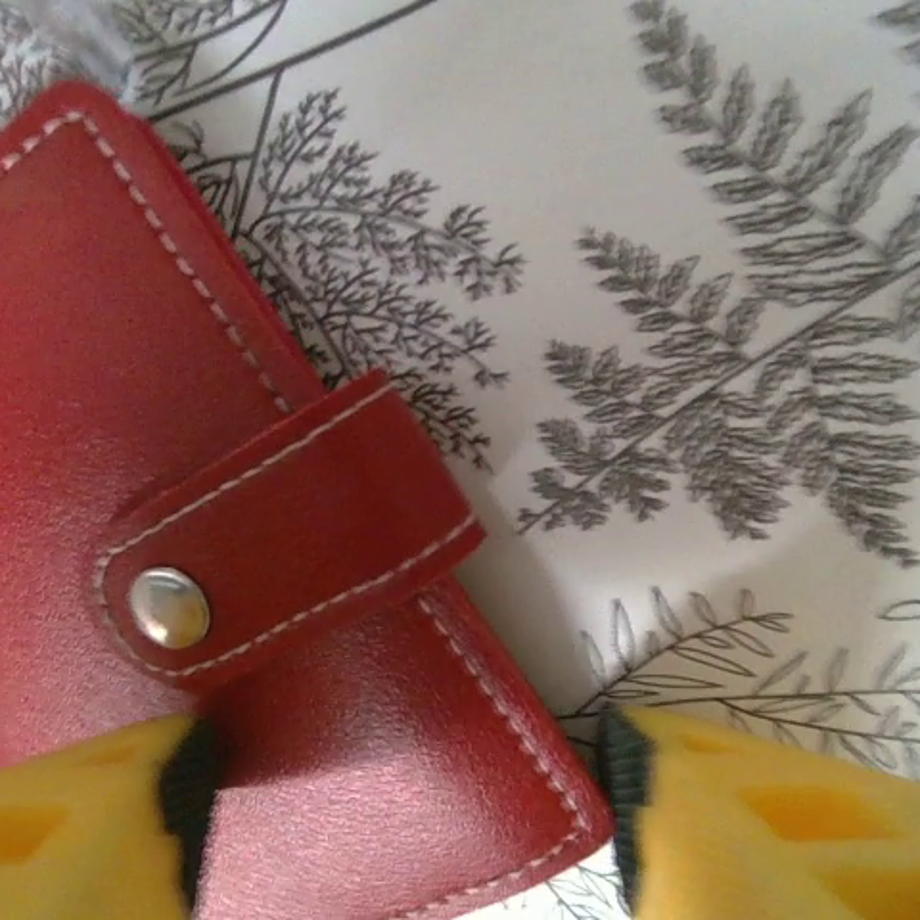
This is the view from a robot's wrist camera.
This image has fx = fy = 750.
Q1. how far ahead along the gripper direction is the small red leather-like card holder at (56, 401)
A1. 0.4 inches

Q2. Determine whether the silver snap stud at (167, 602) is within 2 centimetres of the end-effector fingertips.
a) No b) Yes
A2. a

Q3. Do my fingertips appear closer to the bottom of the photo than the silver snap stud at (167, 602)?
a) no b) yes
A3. b

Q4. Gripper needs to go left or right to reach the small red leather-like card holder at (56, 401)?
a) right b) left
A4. b

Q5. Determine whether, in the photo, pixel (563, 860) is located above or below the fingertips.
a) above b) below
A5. b

